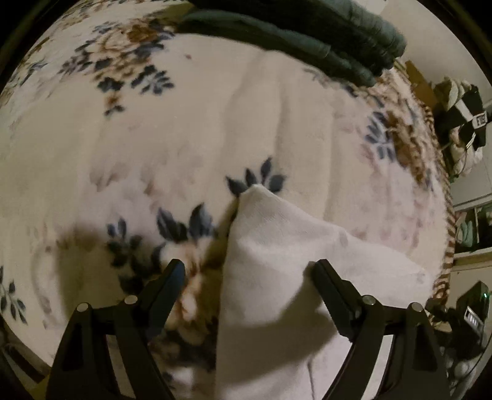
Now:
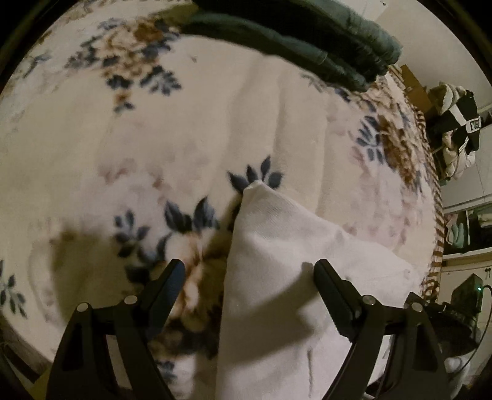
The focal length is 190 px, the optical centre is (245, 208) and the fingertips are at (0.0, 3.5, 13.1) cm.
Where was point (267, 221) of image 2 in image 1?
[264, 224]
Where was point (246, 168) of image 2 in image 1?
[245, 171]
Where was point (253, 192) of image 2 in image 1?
[249, 196]
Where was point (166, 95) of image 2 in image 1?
[157, 95]
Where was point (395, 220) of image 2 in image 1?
[408, 221]
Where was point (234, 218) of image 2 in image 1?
[230, 223]
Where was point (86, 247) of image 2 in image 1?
[79, 256]
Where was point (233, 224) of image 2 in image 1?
[229, 230]
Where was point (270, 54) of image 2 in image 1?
[269, 49]
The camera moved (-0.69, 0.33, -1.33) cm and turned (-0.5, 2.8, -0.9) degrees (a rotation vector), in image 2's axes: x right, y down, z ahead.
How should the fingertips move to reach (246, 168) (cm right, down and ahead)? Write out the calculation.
Match in image 1: (245, 171)
Lens distortion: small
Without the rotation = (245, 171) rotated by (0.5, -2.8, 0.9) degrees = (236, 169)
Shift in x = 236 − 246 = -10 px
Pixels from centre = 236 − 245 = -9 px
Depth = (focal length × move right − pixels from centre × move ahead) / shift = (190 × (-0.69) − (-9) × (-1.33)) / (-10) = (-131.1 − 11.97) / (-10) = -143.07 / (-10) = 14.3 cm
Right of the camera = (x − centre x) × depth / focal length = (246 − 245) × 14.3 / 190 = 0.1 cm
Down from the camera = (y − centre y) × depth / focal length = (168 − 208) × 14.3 / 190 = -3.0 cm
From the fingertips = (right, down, depth) − fingertips = (0.1, -3.0, 14.3) − (0.0, 3.5, 13.1) = (0.1, -6.5, 1.2) cm
Between the fingers? no
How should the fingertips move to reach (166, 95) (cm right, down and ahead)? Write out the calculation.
Match in image 1: (157, 95)
Lens distortion: too large to triangulate
Depth by eye ≈ 12.9 cm
Right of the camera ≈ -6.7 cm
Down from the camera ≈ -9.5 cm
From the fingertips = (right, down, depth) − fingertips = (-6.7, -9.5, 12.9) − (0.0, 3.5, 13.1) = (-6.7, -13.0, -0.2) cm
Between the fingers? no
